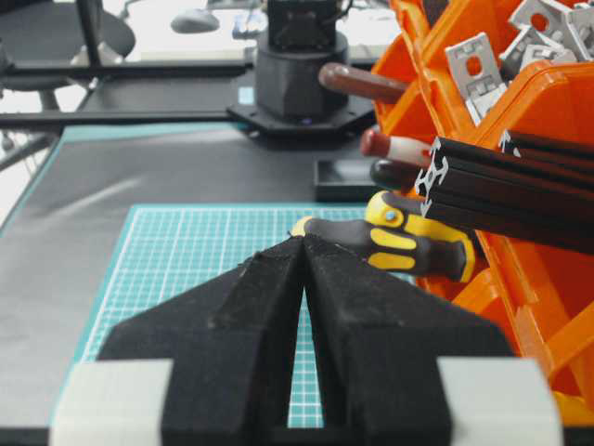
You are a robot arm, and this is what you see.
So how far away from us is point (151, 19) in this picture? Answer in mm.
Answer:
1039
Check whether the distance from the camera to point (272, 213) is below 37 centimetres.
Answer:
No.
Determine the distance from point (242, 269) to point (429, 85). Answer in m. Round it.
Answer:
0.22
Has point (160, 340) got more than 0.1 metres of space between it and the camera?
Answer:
No.
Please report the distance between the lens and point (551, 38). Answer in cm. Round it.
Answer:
29
